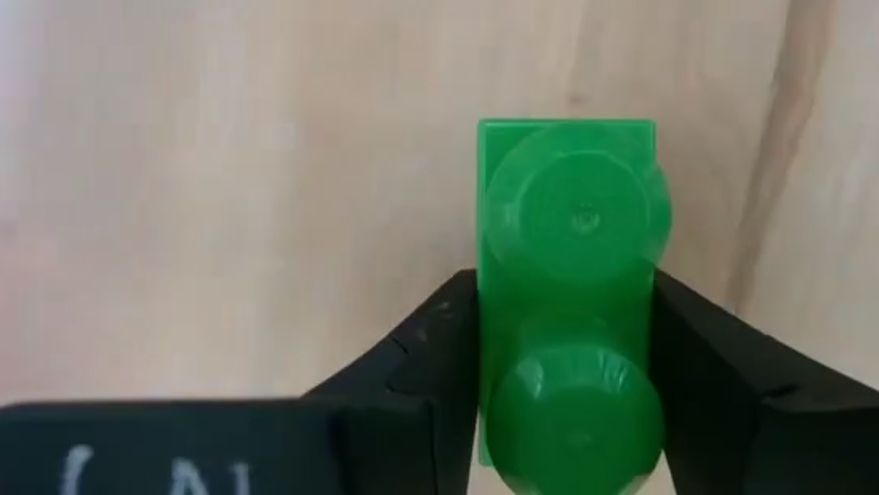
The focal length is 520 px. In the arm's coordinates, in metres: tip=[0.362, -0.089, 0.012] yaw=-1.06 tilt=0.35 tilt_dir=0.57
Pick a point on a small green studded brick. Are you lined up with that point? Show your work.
Small green studded brick: at (572, 325)
Spot straight below the gripper: (556, 303)
Offset right in the image: about 0.001 m
Offset up in the image: about 0.000 m
Image right, in the arm's axes = (cos(yaw), sin(yaw)) = (cos(-1.06), sin(-1.06)) = (0.489, -0.872)
Image up, in the arm's axes = (-sin(yaw), cos(yaw)) = (0.872, 0.489)
Move = offset right * image right + offset up * image up = 0.001 * (0.489, -0.872) + 0.000 * (0.872, 0.489) = (0.000, -0.001) m
Target = tip + move = (0.362, -0.089) + (0.000, -0.001) = (0.362, -0.090) m
Distance to move = sqrt(0.000^2 + (-0.001)^2) = 0.001 m
Lined up (within 0.02 m)? 0.001 < 0.02, so yes
